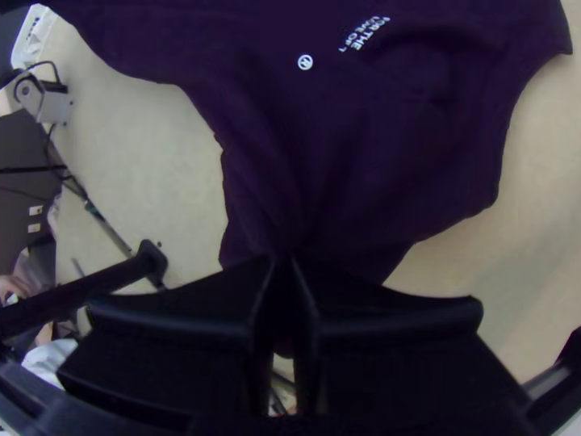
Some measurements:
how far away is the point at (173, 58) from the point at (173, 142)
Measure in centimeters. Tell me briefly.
Roughly 10.3 centimetres.
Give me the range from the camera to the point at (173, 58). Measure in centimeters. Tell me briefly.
19.4 centimetres or so.
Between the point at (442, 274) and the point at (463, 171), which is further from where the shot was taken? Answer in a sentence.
The point at (442, 274) is deeper.
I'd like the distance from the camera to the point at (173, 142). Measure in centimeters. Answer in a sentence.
The camera is 27.7 centimetres from the point at (173, 142).
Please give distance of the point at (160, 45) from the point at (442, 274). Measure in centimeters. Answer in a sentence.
I get 33.2 centimetres.
